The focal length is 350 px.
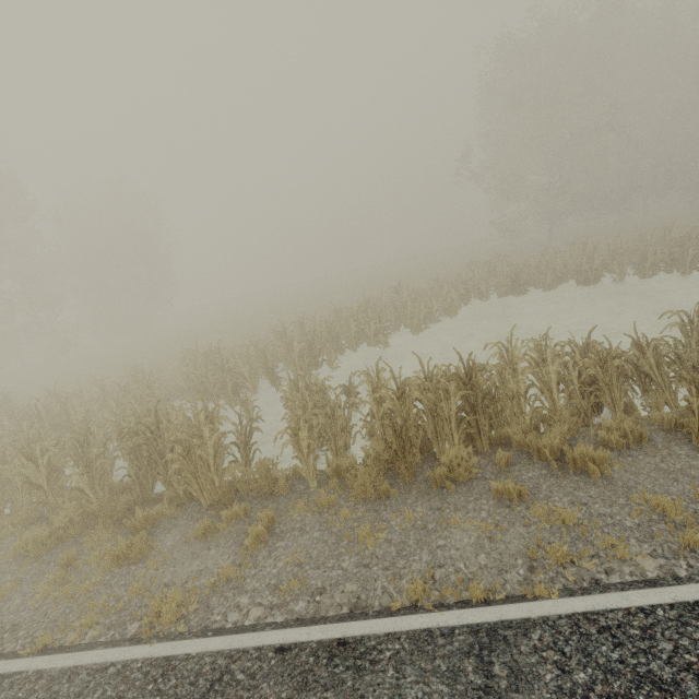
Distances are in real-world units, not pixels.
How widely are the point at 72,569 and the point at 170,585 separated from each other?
226cm

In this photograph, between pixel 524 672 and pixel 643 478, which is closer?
pixel 524 672

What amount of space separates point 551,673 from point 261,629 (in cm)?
304

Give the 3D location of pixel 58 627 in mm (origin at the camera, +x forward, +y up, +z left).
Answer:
(4969, -3952, 4138)

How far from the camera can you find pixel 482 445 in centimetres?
654

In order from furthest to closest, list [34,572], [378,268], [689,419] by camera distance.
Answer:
1. [378,268]
2. [34,572]
3. [689,419]

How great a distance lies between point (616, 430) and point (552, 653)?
4.09m

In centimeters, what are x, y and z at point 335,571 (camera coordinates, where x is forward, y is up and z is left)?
(480, -305, 19)

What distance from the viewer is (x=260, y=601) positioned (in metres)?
4.63

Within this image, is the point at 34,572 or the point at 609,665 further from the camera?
the point at 34,572

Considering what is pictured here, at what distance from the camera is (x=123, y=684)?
386cm

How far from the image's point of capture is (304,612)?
4.32m

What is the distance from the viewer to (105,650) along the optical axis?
432 cm

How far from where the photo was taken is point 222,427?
1141cm

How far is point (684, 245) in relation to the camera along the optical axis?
14.8 m

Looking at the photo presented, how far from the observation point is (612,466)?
17.7 feet

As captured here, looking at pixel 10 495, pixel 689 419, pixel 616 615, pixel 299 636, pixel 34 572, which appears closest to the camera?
pixel 616 615

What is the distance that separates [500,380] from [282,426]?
256 inches

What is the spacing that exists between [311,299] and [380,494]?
29.0 metres

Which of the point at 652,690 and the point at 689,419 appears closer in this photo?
the point at 652,690

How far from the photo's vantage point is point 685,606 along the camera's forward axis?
132 inches
